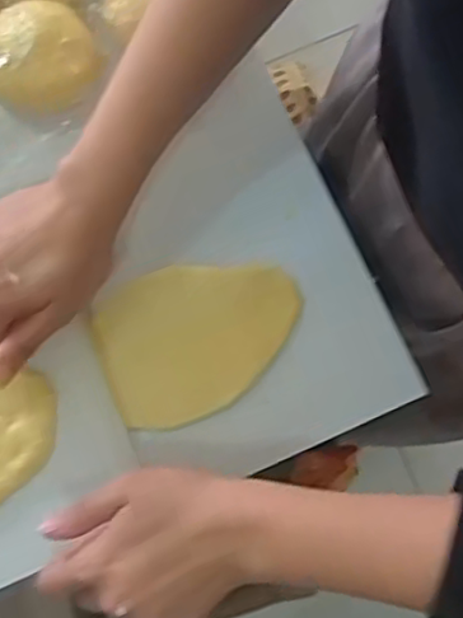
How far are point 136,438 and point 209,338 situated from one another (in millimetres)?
71

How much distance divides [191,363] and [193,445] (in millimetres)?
47

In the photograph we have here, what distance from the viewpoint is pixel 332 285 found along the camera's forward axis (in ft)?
1.504

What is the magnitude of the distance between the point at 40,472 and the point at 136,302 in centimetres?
11.2

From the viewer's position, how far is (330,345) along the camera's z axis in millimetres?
457

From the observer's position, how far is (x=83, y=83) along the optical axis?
0.450 meters

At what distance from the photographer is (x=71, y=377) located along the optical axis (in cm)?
45.0

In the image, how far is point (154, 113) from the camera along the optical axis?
0.416 metres

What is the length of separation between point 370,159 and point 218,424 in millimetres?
200

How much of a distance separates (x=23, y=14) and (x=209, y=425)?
0.888 feet

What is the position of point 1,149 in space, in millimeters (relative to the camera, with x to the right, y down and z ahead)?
(-140, -98, 447)

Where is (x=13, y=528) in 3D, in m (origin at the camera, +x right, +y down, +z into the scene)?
(-0.125, 0.123, 0.446)

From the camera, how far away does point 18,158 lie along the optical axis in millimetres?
451

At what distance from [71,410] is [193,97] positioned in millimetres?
195

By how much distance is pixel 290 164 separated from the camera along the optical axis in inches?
18.92

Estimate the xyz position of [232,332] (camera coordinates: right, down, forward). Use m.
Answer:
(0.000, 0.013, 0.459)

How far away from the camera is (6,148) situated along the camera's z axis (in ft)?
1.470

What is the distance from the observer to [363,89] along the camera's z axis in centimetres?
50.7
